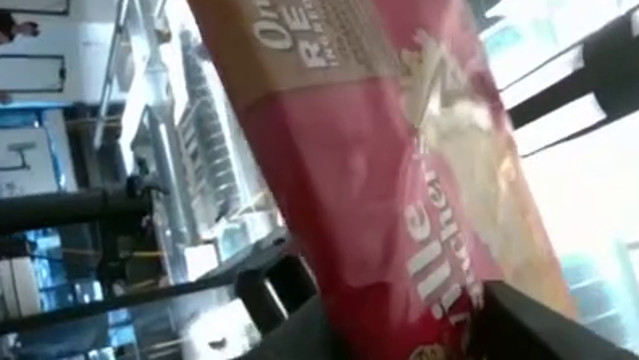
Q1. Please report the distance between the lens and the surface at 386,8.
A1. 0.109m.

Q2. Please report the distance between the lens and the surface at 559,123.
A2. 1.339m.

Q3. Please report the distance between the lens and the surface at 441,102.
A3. 0.114m.

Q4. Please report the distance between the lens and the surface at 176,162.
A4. 5.092m.

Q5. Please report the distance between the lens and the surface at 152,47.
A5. 4.952m.

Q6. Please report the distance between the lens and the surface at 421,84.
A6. 0.110m.

